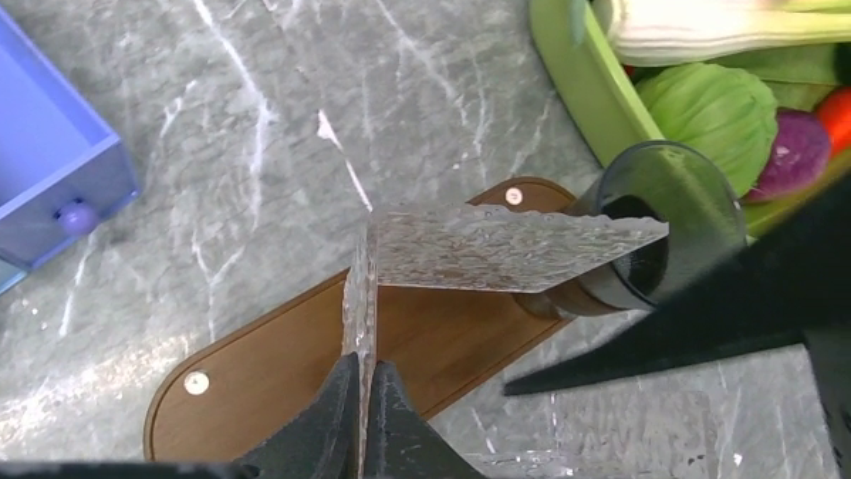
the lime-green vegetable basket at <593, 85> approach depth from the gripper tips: 10.0 inches
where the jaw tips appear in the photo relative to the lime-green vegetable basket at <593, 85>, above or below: below
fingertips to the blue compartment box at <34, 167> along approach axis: 6.7 inches
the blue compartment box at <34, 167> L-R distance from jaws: 7.7 inches left
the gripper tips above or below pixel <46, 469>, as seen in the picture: above
